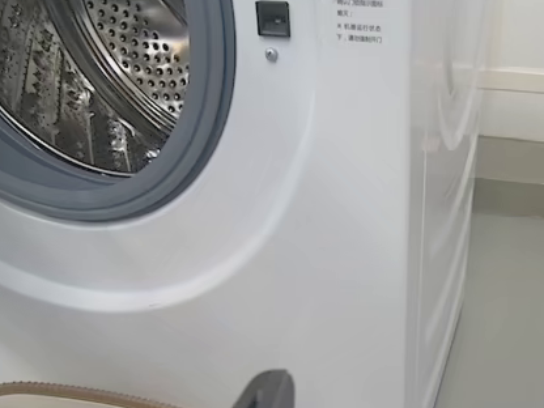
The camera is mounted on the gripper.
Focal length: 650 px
Estimate depth: pixel 239,128. Answer: about 0.478 m
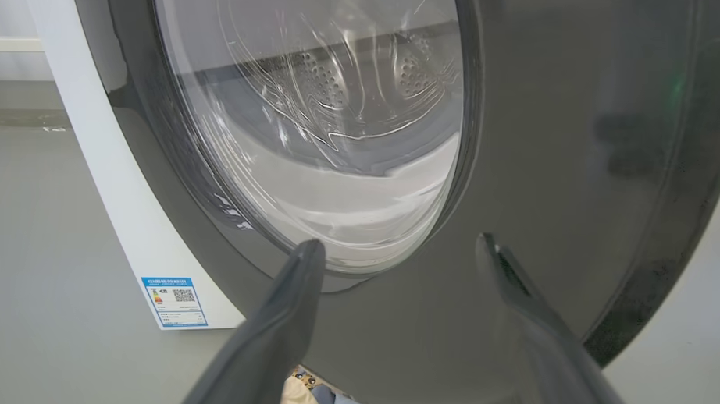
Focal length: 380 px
Estimate depth: pixel 48,231. Answer: about 0.850 m
